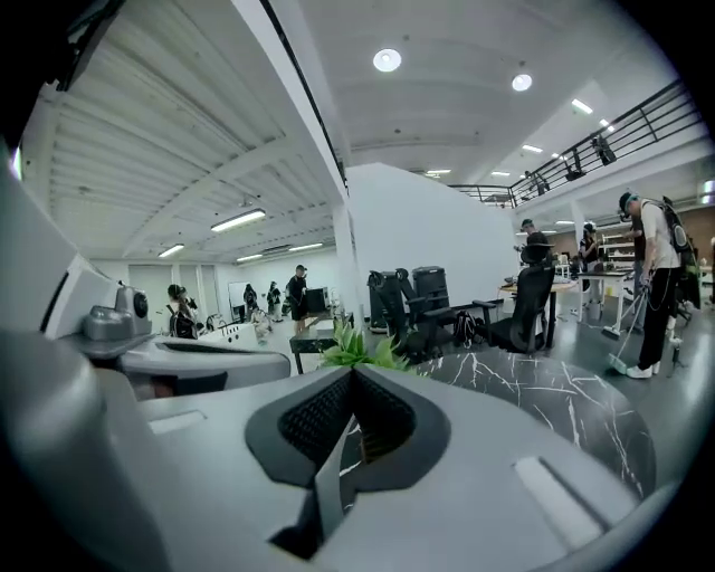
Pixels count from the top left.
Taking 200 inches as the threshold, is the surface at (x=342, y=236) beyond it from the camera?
no
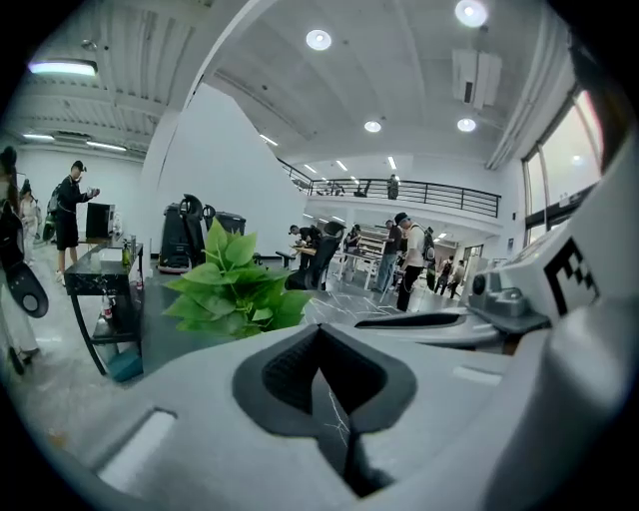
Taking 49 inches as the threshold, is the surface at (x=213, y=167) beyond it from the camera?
yes
